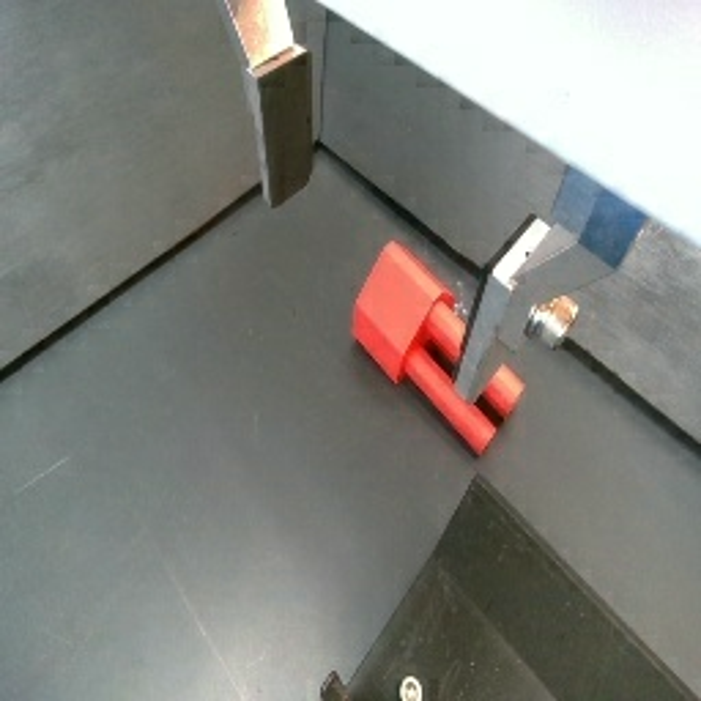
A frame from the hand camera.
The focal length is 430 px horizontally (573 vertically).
Does the peg located at [431, 329] lie farther from the camera than the surface at [113, 61]? Return a boolean.
false
What is the depth value of the surface at [480, 622]?
about 20.6 cm
quick check: the surface at [447, 554] or the surface at [113, 277] closer to cam?
the surface at [447, 554]
How far is the surface at [447, 554] located from the peg located at [431, 329]?
about 9.4 cm
Compare the depth of the surface at [242, 250] and the surface at [434, 570]; which is closer to the camera?
the surface at [434, 570]
